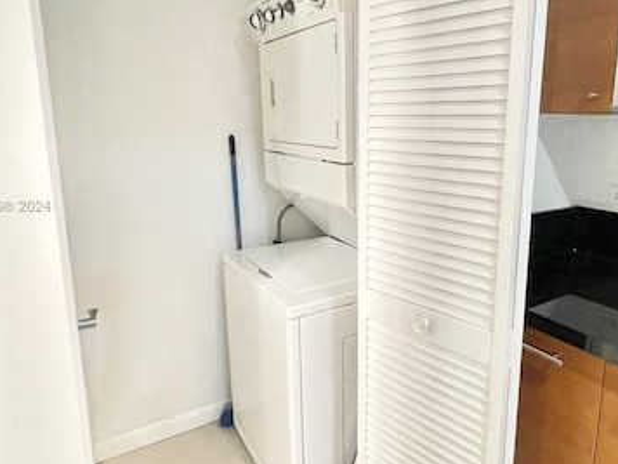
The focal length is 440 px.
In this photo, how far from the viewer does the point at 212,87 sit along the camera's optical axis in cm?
213

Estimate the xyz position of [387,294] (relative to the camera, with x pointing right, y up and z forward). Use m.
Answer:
(0.24, -0.18, 1.26)

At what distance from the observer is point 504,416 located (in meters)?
1.01

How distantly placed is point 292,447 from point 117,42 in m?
1.74

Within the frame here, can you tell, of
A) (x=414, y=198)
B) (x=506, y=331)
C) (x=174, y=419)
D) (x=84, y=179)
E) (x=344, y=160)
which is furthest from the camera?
(x=174, y=419)

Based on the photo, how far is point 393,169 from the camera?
3.86ft

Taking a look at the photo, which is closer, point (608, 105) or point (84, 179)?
point (608, 105)

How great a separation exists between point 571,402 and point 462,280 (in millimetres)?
516

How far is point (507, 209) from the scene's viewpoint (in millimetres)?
903

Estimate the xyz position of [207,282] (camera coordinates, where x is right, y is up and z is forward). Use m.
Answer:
(-0.47, -0.24, 2.33)

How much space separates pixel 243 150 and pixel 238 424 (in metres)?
1.34

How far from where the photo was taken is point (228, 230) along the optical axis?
2.31m

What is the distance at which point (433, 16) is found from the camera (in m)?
0.99

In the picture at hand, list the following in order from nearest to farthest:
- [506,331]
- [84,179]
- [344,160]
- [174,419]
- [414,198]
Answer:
1. [506,331]
2. [414,198]
3. [344,160]
4. [84,179]
5. [174,419]

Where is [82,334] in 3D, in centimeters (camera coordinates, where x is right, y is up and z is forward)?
(-97, -44, 220)

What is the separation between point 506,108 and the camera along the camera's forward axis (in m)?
0.88

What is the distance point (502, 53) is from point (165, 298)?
1.88 m

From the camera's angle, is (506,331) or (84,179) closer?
(506,331)

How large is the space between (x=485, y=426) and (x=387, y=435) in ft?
1.24

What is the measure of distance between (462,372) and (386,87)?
2.52 feet

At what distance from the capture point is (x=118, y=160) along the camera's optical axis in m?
2.06

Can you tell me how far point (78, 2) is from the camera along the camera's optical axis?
1868 millimetres

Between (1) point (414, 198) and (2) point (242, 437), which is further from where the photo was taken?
(2) point (242, 437)
